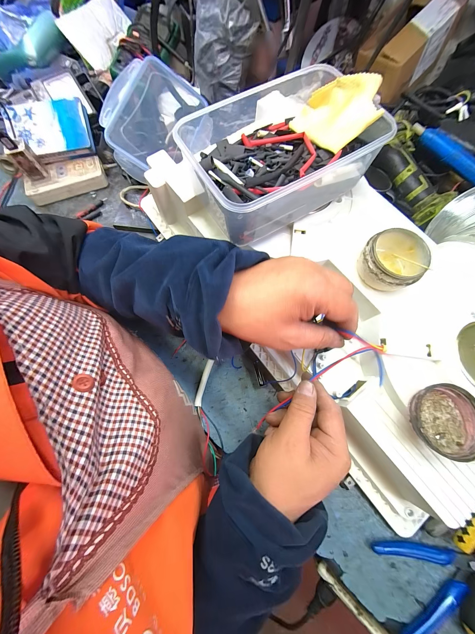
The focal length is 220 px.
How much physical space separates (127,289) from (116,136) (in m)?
0.343

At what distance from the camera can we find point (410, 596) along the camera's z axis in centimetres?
24.9

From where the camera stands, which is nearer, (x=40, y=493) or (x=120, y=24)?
(x=40, y=493)

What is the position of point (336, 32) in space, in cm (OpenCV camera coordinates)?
(19.3, -55.4, 43.6)

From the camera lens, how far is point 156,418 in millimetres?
216

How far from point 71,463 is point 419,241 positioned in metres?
0.357

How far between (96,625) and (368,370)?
0.974 ft

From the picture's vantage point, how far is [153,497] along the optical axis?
7.39 inches

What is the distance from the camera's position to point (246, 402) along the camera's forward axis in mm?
324

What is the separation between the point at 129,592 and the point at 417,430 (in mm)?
247

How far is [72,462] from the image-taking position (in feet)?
0.479

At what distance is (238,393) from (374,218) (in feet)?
1.022

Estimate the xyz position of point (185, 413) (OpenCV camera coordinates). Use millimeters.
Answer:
(-63, 116, 271)

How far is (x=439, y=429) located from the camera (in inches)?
8.35

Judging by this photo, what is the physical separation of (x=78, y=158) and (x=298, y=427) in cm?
63.6

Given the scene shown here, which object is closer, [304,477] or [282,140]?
[304,477]

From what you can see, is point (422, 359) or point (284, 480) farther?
point (422, 359)

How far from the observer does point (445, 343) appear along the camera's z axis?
23.8 cm

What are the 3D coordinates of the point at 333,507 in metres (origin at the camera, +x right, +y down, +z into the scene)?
(0.120, 0.236, 0.278)

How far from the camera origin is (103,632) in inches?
4.80

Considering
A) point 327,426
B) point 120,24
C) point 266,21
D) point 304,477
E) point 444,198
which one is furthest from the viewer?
point 120,24

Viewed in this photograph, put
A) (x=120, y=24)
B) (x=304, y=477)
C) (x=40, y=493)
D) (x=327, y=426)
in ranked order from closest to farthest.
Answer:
(x=40, y=493) → (x=304, y=477) → (x=327, y=426) → (x=120, y=24)

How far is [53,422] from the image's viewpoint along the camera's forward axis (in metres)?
0.150
